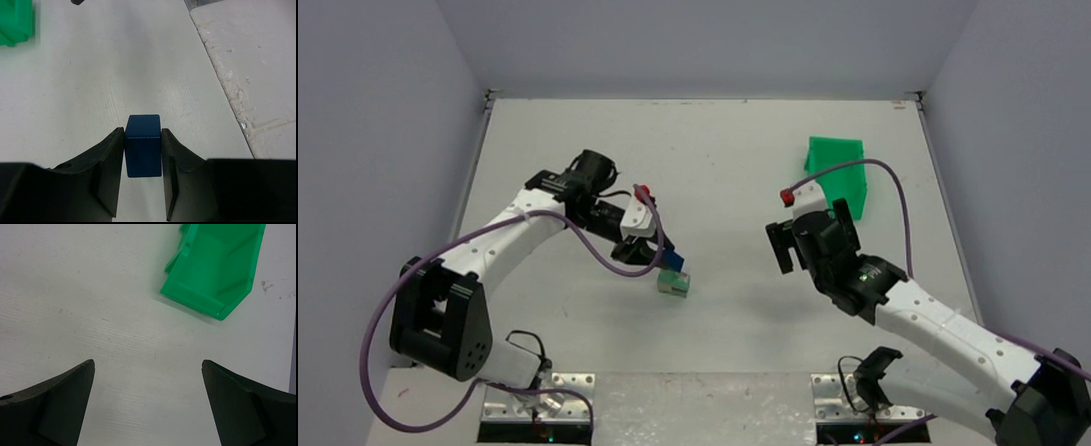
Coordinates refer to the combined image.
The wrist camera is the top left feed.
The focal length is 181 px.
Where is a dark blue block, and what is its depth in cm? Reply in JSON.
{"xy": [144, 144], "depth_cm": 14.2}
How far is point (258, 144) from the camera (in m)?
0.297
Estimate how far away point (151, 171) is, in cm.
15.3
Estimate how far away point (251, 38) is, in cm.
36.2
